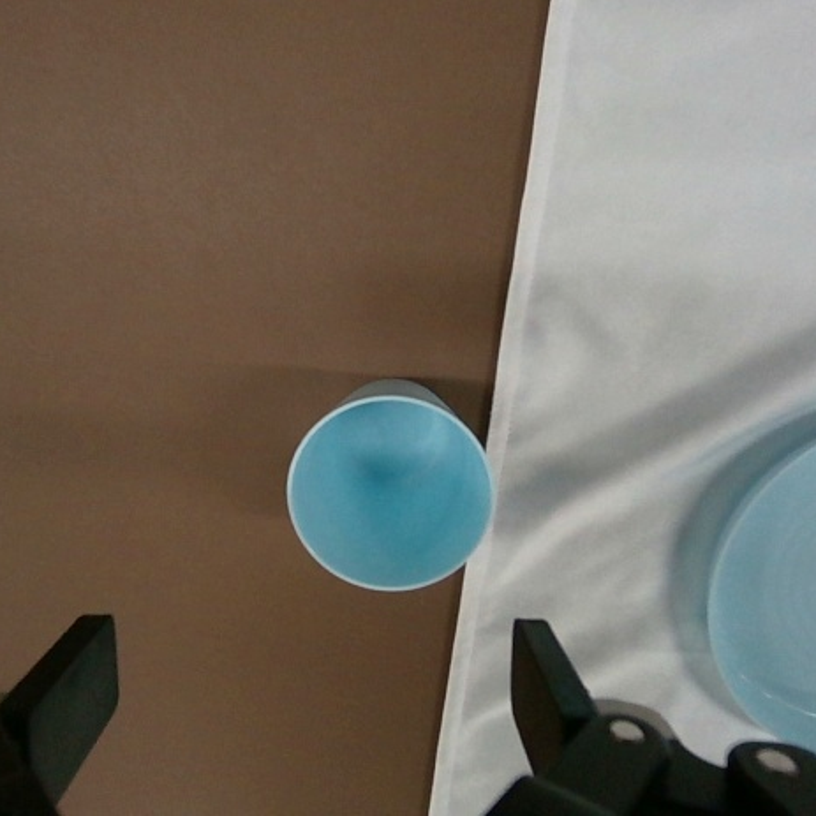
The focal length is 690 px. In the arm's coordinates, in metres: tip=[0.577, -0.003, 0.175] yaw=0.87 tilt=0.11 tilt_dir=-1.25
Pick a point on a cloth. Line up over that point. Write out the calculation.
Cloth: pixel (712, 277)
Where the gripper would land: (356, 461)
Offset right in the image: about 0.166 m
Offset up in the image: about 0.086 m
Image right, in the arm's axes = (cos(yaw), sin(yaw)) = (cos(0.87), sin(0.87)) = (0.645, 0.764)
Image up, in the arm's axes = (-sin(yaw), cos(yaw)) = (-0.764, 0.645)
Move = offset right * image right + offset up * image up = 0.166 * (0.645, 0.764) + 0.086 * (-0.764, 0.645) = (0.041, 0.182) m
Goal = tip + move = (0.577, -0.003) + (0.041, 0.182) = (0.618, 0.179) m
Distance to move = sqrt(0.041^2 + 0.182^2) = 0.187 m
Lined up already (within 0.02 m)? 0.187 >= 0.02, so no
